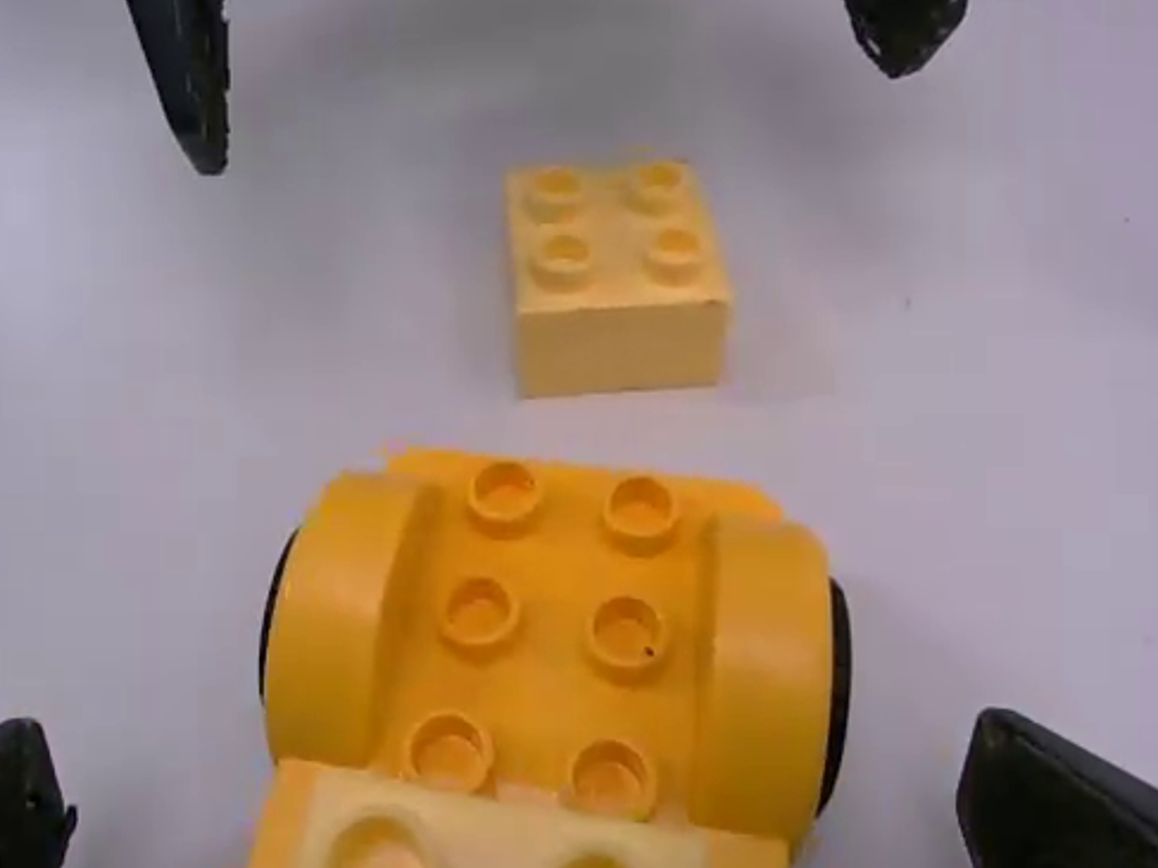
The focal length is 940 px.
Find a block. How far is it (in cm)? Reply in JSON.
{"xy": [621, 286], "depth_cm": 14.0}
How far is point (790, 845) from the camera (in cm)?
8.7
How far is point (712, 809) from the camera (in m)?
0.087
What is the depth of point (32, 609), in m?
0.132
